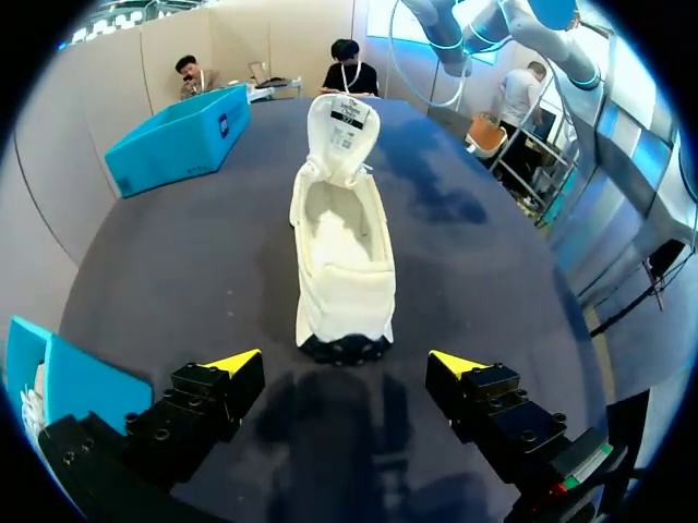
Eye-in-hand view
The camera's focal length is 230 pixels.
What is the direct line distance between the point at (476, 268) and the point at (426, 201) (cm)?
~14.4cm
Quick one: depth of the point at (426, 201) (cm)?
~36.0cm
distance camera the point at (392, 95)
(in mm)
~1694mm
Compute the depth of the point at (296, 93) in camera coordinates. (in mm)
~1675mm
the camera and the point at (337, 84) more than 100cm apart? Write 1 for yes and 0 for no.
1
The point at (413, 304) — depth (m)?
~0.245m
